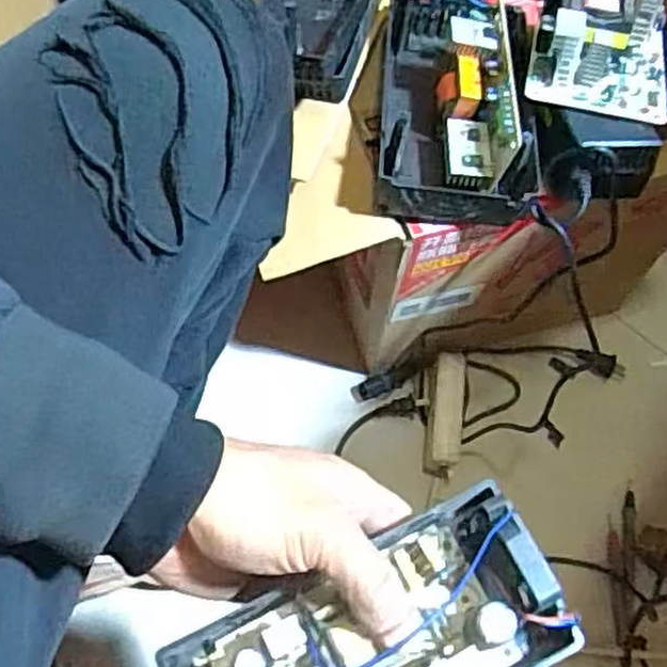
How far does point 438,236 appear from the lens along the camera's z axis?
2.056ft

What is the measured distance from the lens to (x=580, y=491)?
82.1 centimetres

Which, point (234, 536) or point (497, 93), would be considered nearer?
point (234, 536)

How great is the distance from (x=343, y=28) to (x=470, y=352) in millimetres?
393

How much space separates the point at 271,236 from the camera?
0.428 meters

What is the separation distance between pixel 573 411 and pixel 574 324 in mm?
101

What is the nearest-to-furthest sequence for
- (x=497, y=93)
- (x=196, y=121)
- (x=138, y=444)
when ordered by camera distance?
(x=138, y=444) < (x=196, y=121) < (x=497, y=93)

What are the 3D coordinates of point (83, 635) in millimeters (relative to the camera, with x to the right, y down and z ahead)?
(-228, 275, 749)

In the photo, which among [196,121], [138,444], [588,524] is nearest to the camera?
[138,444]

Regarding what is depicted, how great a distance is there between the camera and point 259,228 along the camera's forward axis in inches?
16.49

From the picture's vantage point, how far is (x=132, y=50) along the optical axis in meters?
0.349

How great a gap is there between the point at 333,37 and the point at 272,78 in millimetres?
276

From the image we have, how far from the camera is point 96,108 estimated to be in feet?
1.136

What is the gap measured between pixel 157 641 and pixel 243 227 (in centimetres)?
49.6

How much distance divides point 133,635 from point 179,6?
593 millimetres

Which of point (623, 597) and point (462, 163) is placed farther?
point (623, 597)

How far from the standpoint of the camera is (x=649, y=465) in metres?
0.835

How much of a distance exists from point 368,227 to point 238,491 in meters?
0.333

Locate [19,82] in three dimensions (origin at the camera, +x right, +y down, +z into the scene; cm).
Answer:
(-14.0, -11.2, 35.0)

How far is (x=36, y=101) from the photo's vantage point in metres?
0.348

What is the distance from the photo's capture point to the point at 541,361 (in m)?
0.883

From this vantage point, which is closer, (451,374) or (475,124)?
(475,124)

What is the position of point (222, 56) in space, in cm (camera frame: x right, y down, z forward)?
(-5.1, -12.7, 35.5)
